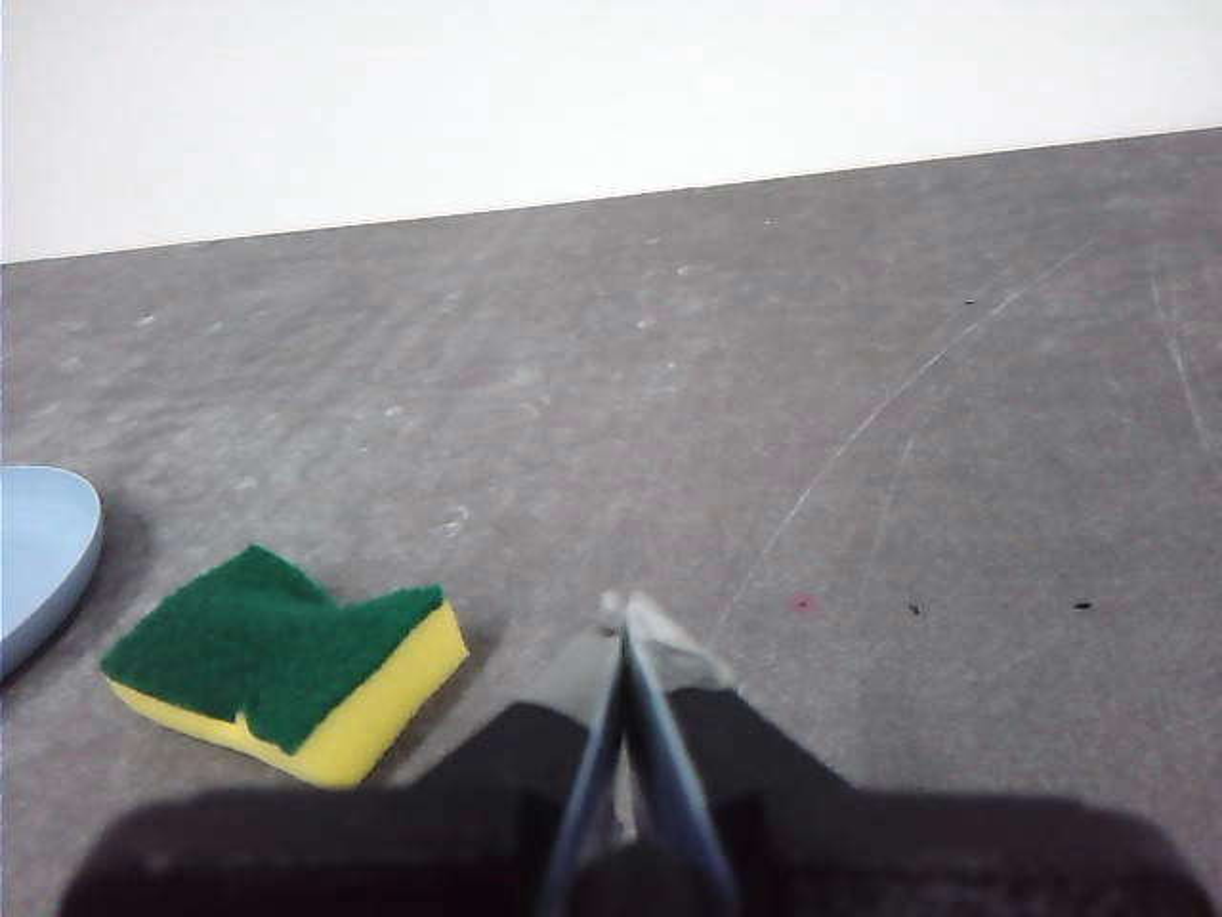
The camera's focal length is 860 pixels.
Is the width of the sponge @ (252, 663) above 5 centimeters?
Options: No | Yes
Yes
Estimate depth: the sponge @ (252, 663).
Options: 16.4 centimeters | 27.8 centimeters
27.8 centimeters
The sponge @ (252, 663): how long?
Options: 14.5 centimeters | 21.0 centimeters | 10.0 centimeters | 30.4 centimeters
10.0 centimeters
